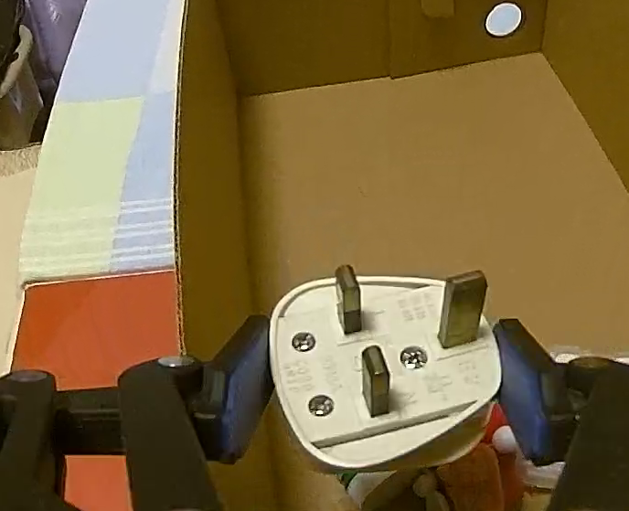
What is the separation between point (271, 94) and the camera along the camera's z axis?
424mm

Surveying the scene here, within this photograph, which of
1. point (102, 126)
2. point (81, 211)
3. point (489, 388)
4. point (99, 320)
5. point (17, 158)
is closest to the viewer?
point (489, 388)

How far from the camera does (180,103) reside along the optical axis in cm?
23.2

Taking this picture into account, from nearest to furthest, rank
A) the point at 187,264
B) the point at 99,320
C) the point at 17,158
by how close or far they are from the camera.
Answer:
the point at 187,264 → the point at 99,320 → the point at 17,158

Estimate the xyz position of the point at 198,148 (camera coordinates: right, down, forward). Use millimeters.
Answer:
(-44, -40, 255)

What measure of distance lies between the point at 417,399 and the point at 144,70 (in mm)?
385

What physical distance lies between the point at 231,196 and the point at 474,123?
155mm

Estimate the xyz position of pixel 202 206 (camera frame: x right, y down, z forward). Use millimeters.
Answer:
(-40, -17, 239)

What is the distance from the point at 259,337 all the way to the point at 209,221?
11.4 centimetres

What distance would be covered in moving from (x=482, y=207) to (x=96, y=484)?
0.774 feet

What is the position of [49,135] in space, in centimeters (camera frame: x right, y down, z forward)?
(-17.8, -7.5, 42.9)

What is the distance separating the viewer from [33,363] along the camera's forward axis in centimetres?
32.8

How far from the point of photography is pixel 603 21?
325 millimetres

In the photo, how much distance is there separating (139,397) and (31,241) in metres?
0.311

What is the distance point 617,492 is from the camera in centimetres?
6.7

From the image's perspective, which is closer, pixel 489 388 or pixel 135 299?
pixel 489 388

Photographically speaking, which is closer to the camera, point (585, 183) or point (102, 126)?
point (585, 183)

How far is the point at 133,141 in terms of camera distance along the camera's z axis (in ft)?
1.363

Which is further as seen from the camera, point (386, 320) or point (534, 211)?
point (534, 211)

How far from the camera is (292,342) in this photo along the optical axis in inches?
5.83

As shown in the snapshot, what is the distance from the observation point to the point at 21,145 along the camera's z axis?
1420 mm

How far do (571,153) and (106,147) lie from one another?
282 millimetres

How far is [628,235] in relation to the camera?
32.7 cm
